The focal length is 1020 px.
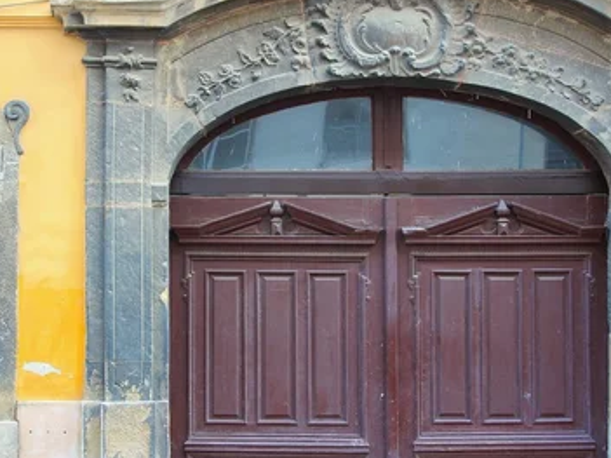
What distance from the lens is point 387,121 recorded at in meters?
7.49

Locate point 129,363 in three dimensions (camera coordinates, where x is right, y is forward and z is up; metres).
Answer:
(-1.19, 6.86, -0.91)

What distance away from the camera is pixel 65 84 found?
23.1ft

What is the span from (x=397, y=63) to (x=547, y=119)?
3.99 feet

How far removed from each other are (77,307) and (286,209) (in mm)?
1630

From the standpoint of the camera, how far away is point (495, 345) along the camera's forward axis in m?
7.43

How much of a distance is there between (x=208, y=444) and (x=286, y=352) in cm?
86

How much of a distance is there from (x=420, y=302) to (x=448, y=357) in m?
0.45

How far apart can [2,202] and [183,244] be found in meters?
1.29

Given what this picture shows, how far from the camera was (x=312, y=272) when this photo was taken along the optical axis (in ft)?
24.2

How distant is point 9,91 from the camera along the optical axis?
7002 millimetres

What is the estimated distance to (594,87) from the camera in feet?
23.9

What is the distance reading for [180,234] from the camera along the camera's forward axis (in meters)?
7.28

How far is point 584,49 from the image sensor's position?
24.0 ft

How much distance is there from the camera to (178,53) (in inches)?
281

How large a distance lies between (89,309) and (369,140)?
2.36 m

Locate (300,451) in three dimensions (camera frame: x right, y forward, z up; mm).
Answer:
(-37, 7252, -1590)

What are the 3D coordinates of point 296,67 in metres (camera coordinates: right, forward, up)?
(-0.06, 7.19, 1.13)
